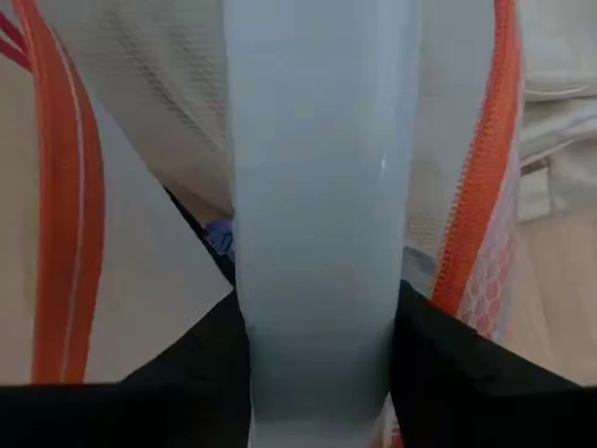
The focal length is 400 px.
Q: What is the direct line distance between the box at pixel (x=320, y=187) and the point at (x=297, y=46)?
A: My estimate is 0.025 m.
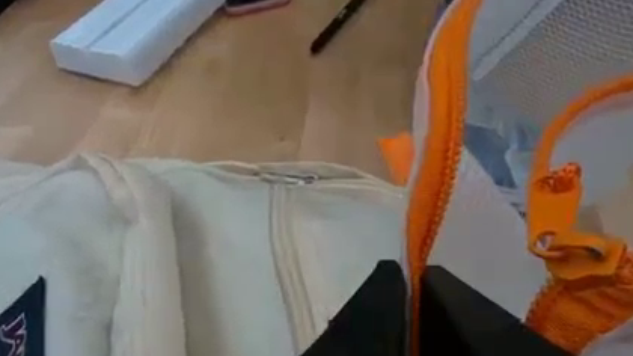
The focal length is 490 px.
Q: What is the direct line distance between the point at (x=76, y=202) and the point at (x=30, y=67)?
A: My estimate is 0.344 m.
